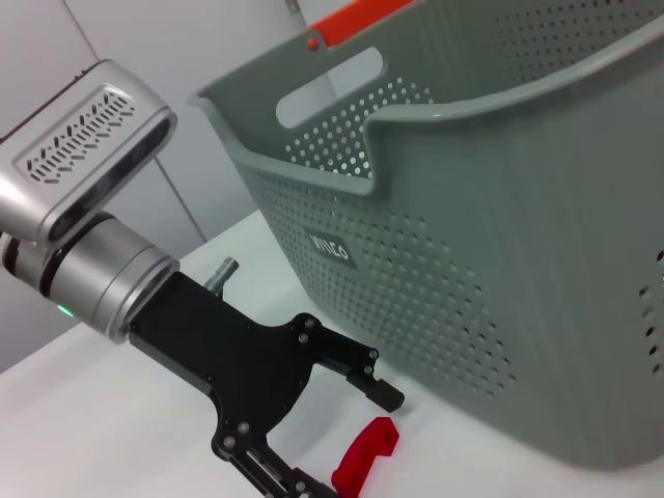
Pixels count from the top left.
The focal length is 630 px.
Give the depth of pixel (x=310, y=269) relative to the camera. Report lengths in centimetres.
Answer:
45.2 cm
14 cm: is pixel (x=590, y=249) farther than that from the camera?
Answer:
yes
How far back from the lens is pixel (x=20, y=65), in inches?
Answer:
28.0 in
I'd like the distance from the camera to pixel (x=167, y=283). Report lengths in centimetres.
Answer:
32.8 cm
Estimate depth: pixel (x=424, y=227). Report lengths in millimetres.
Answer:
270 mm
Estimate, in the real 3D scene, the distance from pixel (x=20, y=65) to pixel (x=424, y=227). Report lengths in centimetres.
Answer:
62.3 cm
